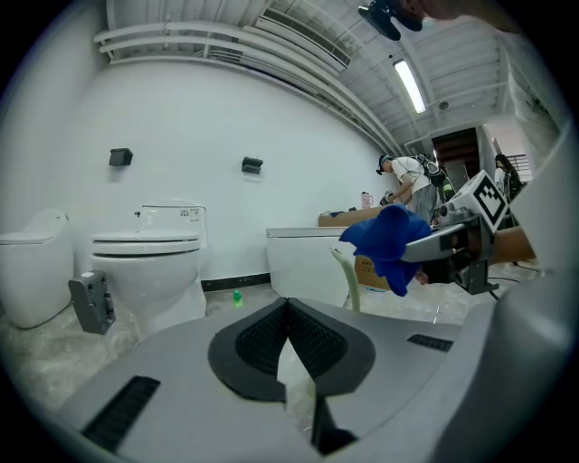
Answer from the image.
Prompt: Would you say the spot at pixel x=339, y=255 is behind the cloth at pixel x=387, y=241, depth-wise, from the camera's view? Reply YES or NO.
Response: YES

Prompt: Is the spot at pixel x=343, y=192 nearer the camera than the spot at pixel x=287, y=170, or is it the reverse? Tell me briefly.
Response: The spot at pixel x=287, y=170, I think.

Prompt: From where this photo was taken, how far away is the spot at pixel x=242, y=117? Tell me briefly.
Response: Maybe 1.09 m.

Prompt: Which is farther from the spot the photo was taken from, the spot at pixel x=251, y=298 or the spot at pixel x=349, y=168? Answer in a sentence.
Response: I'd go with the spot at pixel x=349, y=168.

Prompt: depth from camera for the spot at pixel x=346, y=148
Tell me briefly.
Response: Approximately 1.94 m.

